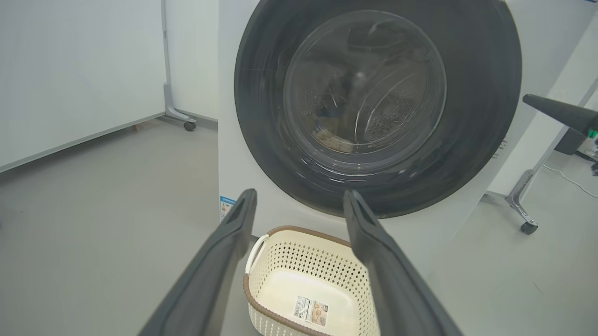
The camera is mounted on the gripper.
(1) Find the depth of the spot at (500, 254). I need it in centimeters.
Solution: 80.8
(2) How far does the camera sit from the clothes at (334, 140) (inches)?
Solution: 20.0
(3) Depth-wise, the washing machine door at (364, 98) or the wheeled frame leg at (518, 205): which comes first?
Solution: washing machine door
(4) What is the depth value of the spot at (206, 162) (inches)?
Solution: 41.7
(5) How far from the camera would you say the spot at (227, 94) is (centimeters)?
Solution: 48.6
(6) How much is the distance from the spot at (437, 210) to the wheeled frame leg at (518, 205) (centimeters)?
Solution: 91.3
